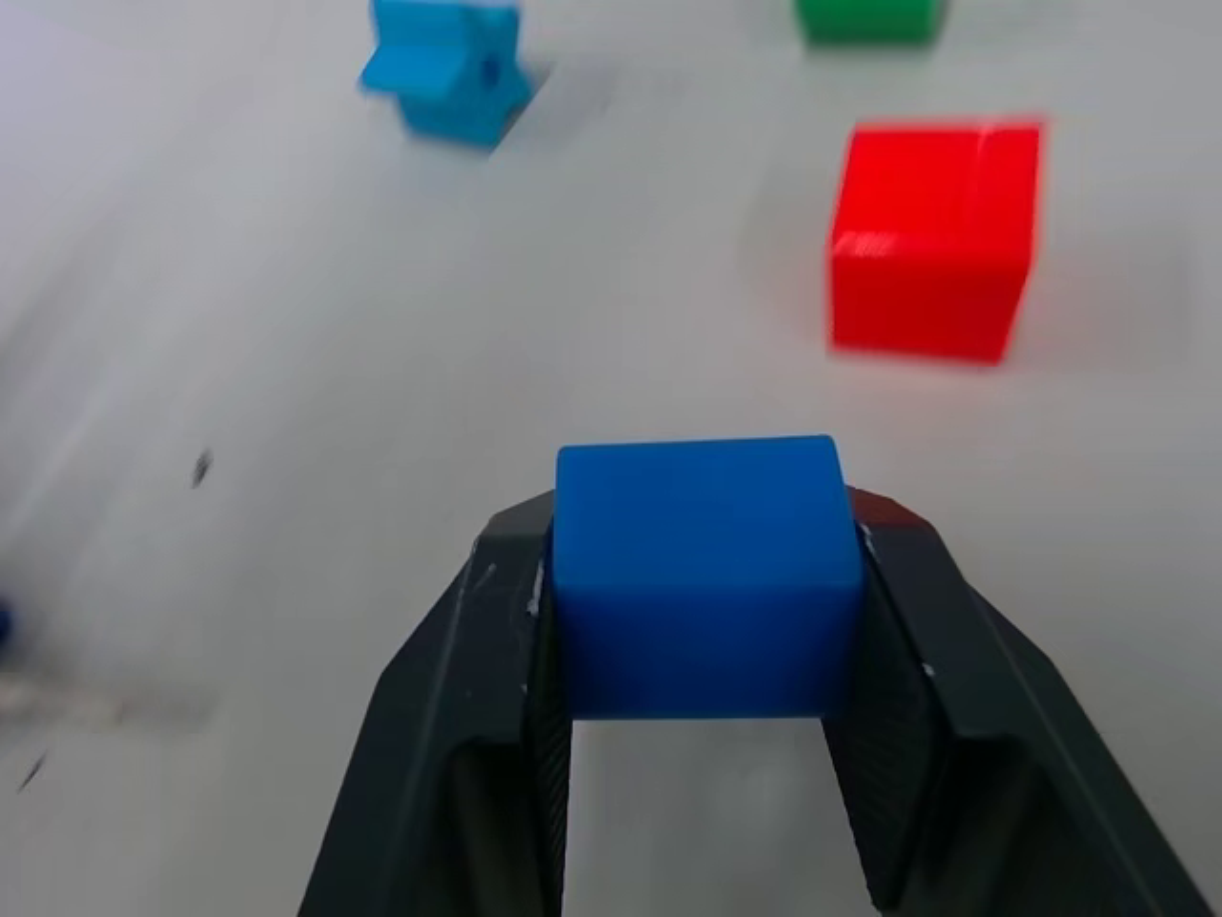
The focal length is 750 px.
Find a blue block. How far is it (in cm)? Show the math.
Pixel: (701, 575)
Opposite edges: (554, 586), (860, 574)
Size in pixels = √((860 − 554)² + (586 − 574)²) = 306 px
Physical size ≈ 2.9 cm
Depth = focal length × physical size ÷ size in pixels = 750 × 2.9 ÷ 306 = 7.1 cm
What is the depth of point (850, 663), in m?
0.074
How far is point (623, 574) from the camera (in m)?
0.071
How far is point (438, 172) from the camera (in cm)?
20.4
